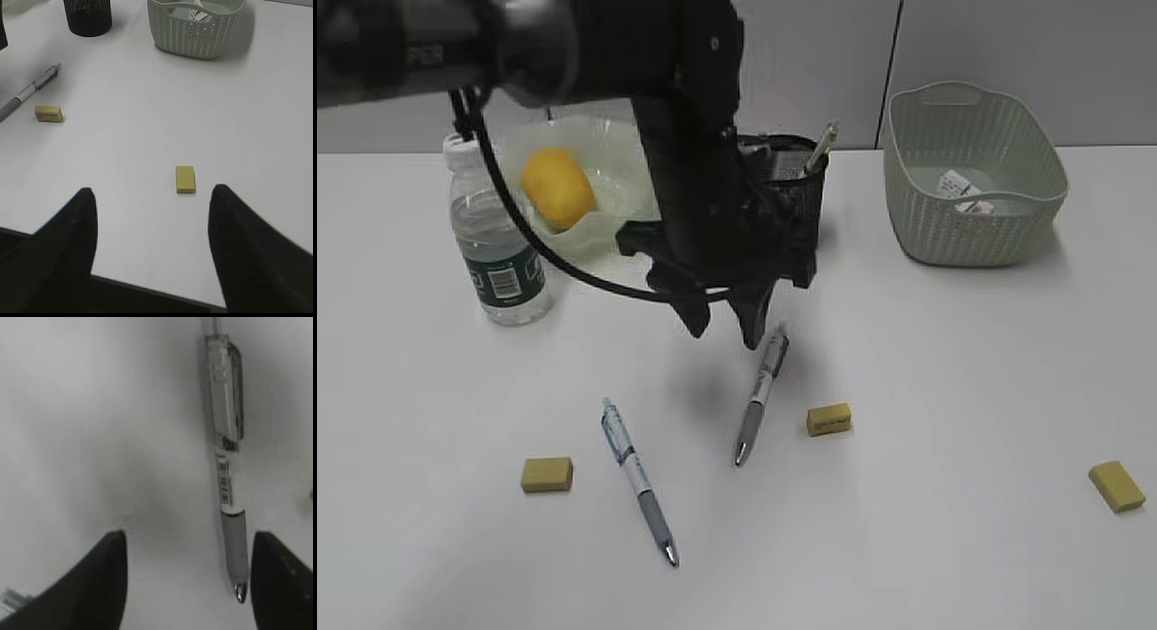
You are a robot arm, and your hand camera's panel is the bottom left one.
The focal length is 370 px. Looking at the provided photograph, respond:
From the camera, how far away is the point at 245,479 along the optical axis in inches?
7.30

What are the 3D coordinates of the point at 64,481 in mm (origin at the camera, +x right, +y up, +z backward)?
(-43, -3, -179)

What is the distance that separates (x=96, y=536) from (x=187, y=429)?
0.07 m

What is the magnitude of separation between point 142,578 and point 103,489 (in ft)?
0.18

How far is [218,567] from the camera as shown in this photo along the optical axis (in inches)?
7.98

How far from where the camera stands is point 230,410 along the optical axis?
0.553ft

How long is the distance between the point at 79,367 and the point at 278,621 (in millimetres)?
125

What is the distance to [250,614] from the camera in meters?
0.21

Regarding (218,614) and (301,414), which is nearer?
(301,414)

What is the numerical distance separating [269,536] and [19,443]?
0.383 feet

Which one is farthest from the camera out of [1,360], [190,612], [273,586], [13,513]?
[190,612]

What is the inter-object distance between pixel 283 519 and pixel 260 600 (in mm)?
95

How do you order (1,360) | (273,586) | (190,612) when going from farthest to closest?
(190,612)
(1,360)
(273,586)

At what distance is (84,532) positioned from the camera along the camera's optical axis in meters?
0.19

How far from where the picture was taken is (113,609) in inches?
4.08

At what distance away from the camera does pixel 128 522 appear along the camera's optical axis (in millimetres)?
189

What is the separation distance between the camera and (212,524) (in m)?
0.19

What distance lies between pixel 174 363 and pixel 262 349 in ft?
0.13

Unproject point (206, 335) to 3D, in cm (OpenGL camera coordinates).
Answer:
(2.2, 6.1, -16.1)

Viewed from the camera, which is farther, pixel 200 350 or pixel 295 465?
pixel 295 465

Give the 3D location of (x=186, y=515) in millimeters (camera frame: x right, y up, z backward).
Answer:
(16, -22, -190)

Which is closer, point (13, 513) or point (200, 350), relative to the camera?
point (200, 350)

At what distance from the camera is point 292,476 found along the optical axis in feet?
0.61
